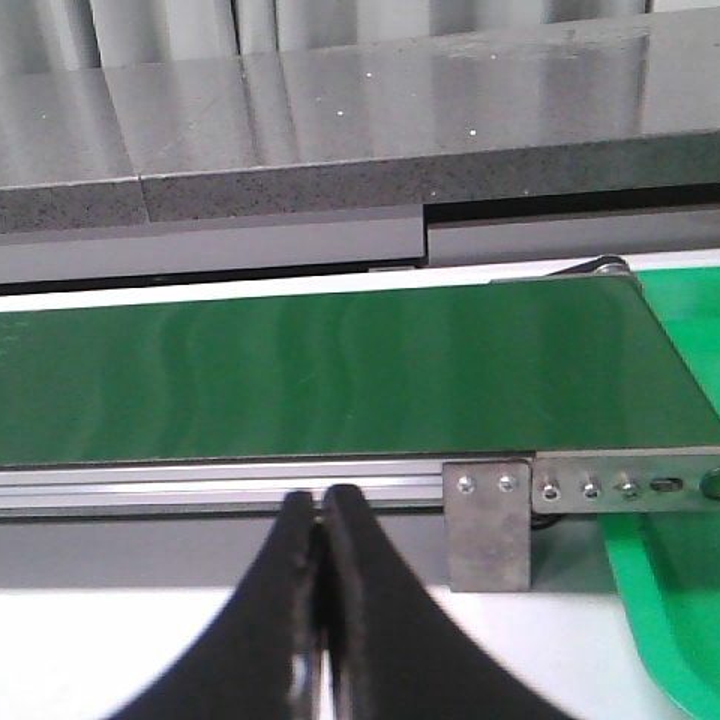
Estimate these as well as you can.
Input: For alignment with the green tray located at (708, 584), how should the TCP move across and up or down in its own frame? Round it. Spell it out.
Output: right sixteen centimetres and down thirteen centimetres
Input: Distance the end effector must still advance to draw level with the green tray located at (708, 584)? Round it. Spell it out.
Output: fifteen centimetres
